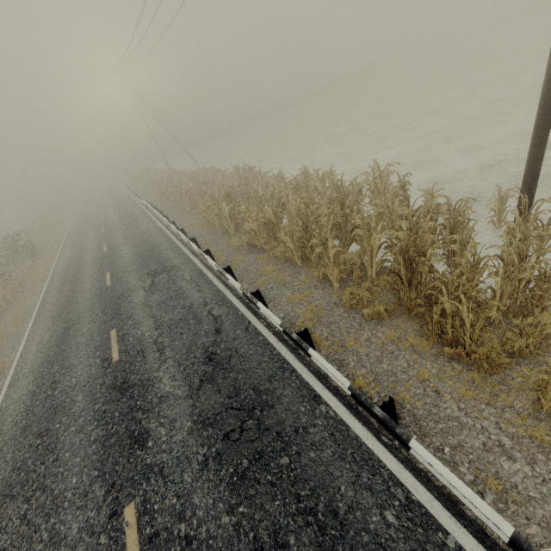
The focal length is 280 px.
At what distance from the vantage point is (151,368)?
22.9 feet

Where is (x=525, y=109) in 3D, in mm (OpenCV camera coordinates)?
(13560, -8986, 14938)

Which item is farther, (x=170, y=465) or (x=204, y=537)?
(x=170, y=465)

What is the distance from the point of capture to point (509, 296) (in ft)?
16.4

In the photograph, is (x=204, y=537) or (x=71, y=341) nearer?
(x=204, y=537)

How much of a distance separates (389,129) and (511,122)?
28.0ft

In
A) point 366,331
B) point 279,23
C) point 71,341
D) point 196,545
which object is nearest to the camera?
point 196,545

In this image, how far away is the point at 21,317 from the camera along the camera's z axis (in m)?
13.6

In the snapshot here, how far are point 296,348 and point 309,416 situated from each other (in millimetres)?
1682

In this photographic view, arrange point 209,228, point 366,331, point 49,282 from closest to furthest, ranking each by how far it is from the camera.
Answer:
point 366,331
point 209,228
point 49,282

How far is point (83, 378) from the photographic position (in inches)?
300

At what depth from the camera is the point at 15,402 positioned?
7.91 m

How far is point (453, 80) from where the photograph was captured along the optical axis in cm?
2744

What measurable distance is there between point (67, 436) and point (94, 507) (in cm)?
218

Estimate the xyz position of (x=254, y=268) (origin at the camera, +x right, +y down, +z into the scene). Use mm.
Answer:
(-755, -262, 9859)

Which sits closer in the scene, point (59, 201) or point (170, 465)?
point (170, 465)

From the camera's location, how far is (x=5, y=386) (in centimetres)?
887

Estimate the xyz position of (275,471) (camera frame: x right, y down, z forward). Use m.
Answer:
(0.01, 3.01, 4.24)

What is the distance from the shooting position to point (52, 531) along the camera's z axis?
15.1ft
